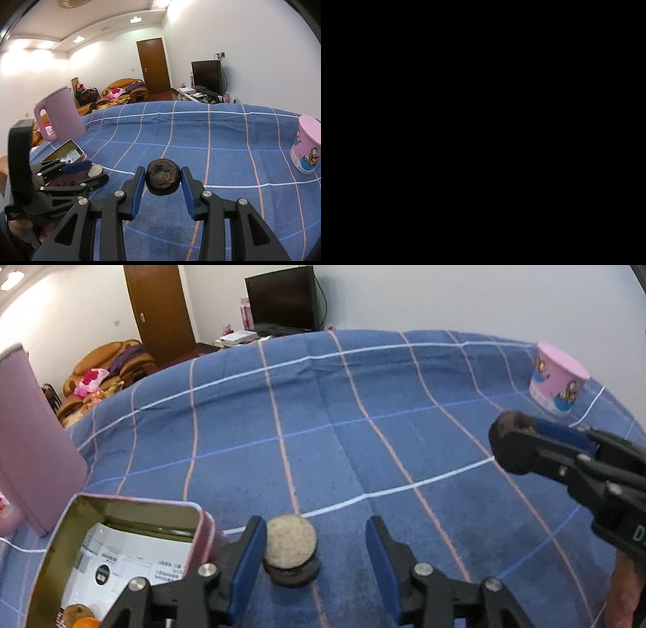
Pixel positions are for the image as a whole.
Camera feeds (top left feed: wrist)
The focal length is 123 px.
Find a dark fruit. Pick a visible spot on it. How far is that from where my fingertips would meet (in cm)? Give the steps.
Where the fingertips would meet: pixel (163, 172), depth ≈ 12.9 cm
Dark fruit: pixel (163, 179), depth ≈ 11.0 cm
Forward = object depth - fingertip depth = 11.0 - 12.9 = -1.9 cm
Right of the fingertips ≈ 0.0 cm
Down from the fingertips ≈ 0.2 cm
Distance = sqrt(forward^2 + right^2 + down^2) = sqrt((-1.9)^2 + 0.0^2 + 0.2^2) = 1.9 cm
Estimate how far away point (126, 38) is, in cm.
303.6
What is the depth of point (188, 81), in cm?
259.7
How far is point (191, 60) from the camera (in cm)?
207.1
